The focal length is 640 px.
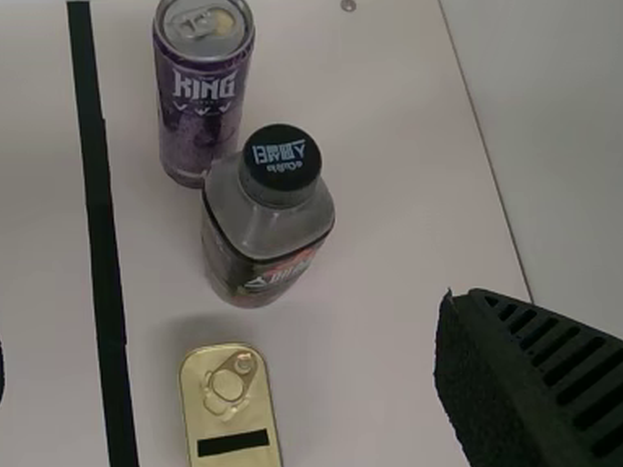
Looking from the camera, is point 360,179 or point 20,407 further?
point 360,179

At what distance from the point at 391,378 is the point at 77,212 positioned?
255 millimetres

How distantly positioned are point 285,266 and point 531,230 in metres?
0.223

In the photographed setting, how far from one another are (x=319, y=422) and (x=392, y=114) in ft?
0.846

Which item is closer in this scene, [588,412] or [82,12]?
[588,412]

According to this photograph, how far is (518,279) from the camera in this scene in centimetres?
50.2

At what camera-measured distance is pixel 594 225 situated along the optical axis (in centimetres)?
43.0

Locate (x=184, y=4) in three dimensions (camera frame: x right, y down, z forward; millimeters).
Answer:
(-71, -127, 356)

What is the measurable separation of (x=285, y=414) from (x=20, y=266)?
211 millimetres

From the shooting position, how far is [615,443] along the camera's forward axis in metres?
0.074

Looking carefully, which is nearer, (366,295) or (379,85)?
(366,295)

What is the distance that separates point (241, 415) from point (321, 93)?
10.92 inches

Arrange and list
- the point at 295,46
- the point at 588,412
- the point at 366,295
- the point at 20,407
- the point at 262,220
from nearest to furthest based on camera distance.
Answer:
1. the point at 588,412
2. the point at 262,220
3. the point at 20,407
4. the point at 366,295
5. the point at 295,46

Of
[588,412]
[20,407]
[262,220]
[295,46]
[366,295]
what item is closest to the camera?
[588,412]

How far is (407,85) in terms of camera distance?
55.3cm

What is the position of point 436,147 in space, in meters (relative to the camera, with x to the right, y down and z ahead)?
(0.101, -0.070, 0.535)

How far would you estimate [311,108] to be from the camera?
0.527 meters

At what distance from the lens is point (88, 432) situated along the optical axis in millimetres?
399

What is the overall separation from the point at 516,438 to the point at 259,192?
0.245 m

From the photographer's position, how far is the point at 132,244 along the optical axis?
454 mm

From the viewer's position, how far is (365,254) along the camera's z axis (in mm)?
485

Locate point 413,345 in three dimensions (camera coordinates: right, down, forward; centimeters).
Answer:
(7.3, 8.1, 46.5)

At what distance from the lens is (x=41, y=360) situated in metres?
0.411
